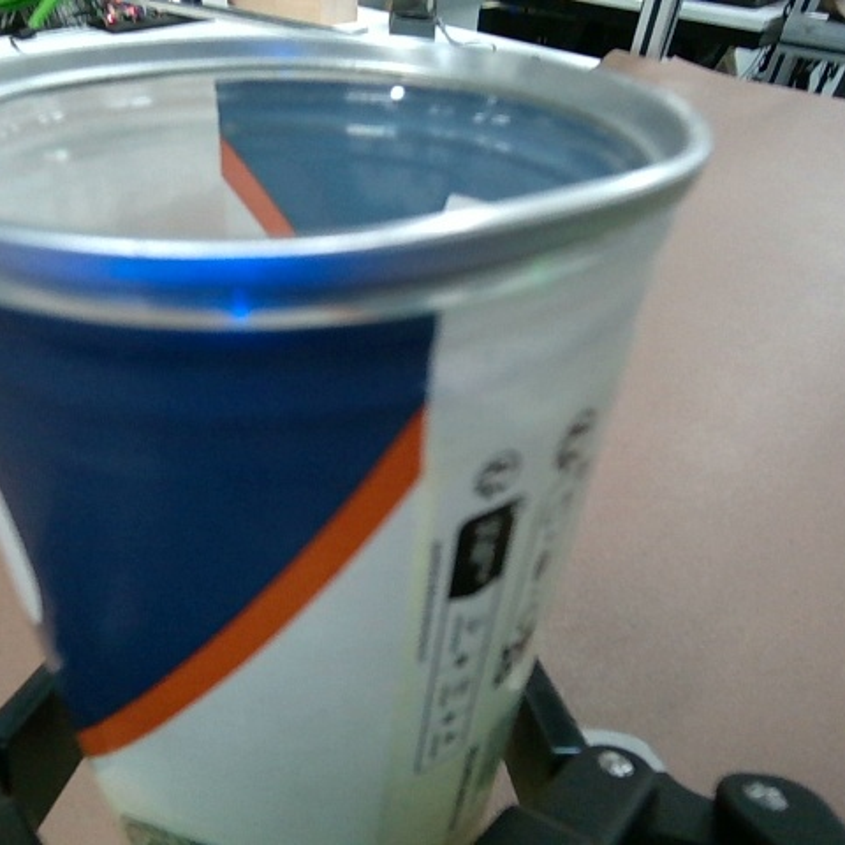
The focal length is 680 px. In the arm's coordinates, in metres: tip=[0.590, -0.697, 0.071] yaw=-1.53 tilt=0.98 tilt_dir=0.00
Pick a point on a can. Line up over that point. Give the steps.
Can: at (284, 440)
Where the gripper would land: (299, 811)
Offset right in the picture ≈ 0.000 m
Offset up in the picture ≈ -0.029 m (measured parallel to the ground, though from here the point appears above the landing spot)
Picture right, in the arm's axes = (cos(yaw), sin(yaw)) = (cos(-1.53), sin(-1.53)) = (0.041, -0.999)
Picture up, in the arm's axes = (-sin(yaw), cos(yaw)) = (0.999, 0.041)
Move = offset right × picture right + offset up × picture up = 0.000 × (0.041, -0.999) + (-0.029) × (0.999, 0.041) = (-0.029, -0.001) m
New position = tip + move = (0.590, -0.697) + (-0.029, -0.001) = (0.561, -0.698) m
Length of the move = √((-0.029)² + (-0.001)²) = 0.029 m
Lined up already (within 0.02 m)? 0.029 ≥ 0.02, so no
